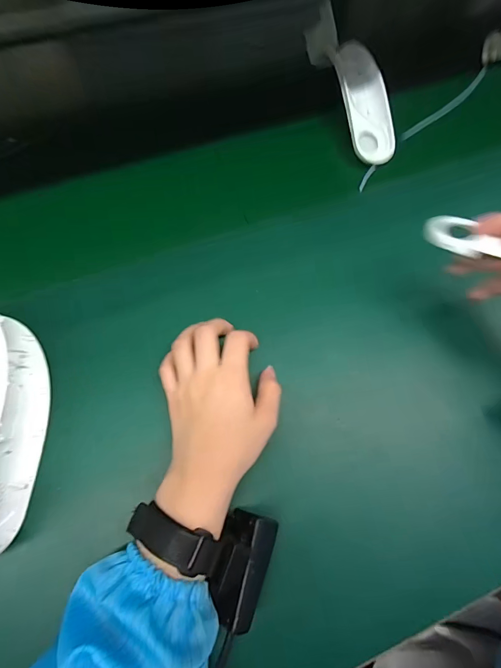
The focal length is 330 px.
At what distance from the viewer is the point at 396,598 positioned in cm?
38.7

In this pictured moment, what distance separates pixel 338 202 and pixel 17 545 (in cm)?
50.5

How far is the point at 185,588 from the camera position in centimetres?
21.3

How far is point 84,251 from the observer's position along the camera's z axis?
41.7 cm

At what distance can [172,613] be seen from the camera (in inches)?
7.98

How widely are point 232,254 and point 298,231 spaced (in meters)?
0.105

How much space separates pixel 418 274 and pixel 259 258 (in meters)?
0.222

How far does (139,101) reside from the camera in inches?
17.12

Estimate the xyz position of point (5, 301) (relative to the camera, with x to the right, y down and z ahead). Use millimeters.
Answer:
(-250, -33, 338)

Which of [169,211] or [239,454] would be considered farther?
[169,211]

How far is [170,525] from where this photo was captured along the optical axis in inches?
8.81

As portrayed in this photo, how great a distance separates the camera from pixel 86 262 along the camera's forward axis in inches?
16.49

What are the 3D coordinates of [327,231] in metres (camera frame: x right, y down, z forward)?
(0.110, -0.147, 0.475)

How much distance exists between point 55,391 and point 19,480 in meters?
0.076

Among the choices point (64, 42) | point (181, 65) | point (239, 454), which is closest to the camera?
point (239, 454)

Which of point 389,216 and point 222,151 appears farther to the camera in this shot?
point 222,151

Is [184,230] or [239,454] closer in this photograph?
[239,454]

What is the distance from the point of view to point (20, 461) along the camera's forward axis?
0.912 feet

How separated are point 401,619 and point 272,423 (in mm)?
312

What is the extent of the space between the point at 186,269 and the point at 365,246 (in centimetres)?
25.6

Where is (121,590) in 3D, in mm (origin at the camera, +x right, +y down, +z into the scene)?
(-80, 158, 205)

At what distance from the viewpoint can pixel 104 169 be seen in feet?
1.434

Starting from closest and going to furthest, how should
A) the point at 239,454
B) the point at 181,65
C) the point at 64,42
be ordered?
1. the point at 239,454
2. the point at 64,42
3. the point at 181,65
